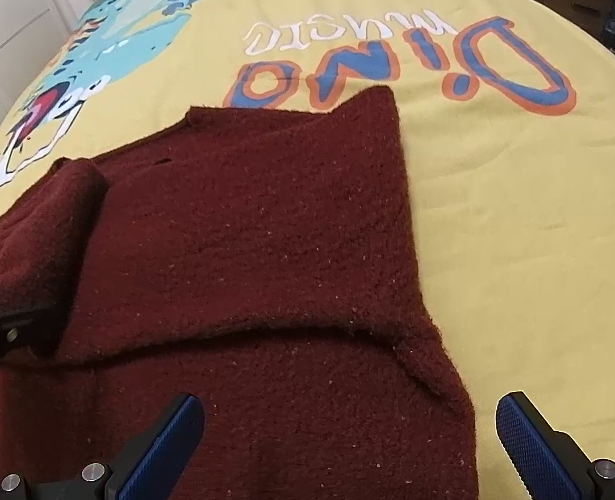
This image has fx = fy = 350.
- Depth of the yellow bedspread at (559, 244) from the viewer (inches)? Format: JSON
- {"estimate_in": 7.1}
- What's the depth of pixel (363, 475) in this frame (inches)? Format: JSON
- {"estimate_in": 5.4}
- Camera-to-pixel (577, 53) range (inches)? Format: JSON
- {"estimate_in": 12.4}
